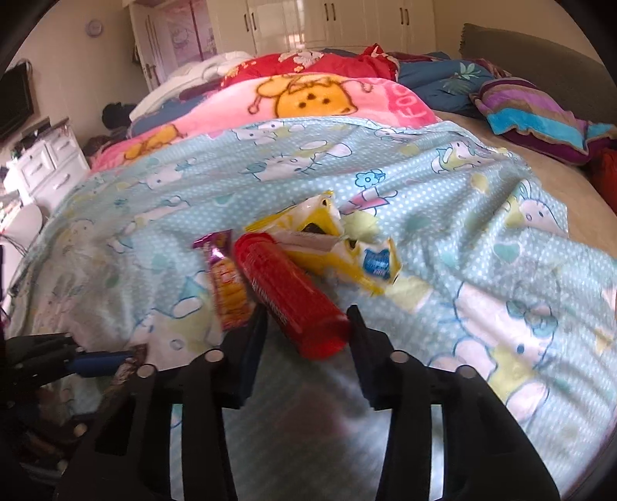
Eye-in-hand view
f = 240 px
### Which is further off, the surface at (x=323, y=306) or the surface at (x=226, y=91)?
the surface at (x=226, y=91)

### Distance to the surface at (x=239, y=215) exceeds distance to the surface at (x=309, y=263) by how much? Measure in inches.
approximately 2.0 inches

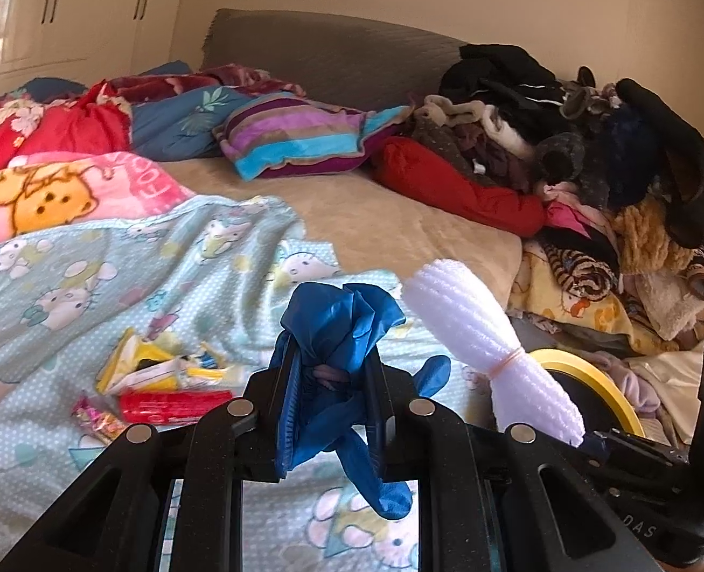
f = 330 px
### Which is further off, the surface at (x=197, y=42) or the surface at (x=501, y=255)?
the surface at (x=197, y=42)

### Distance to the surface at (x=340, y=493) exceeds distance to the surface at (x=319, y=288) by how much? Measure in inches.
approximately 3.7 inches

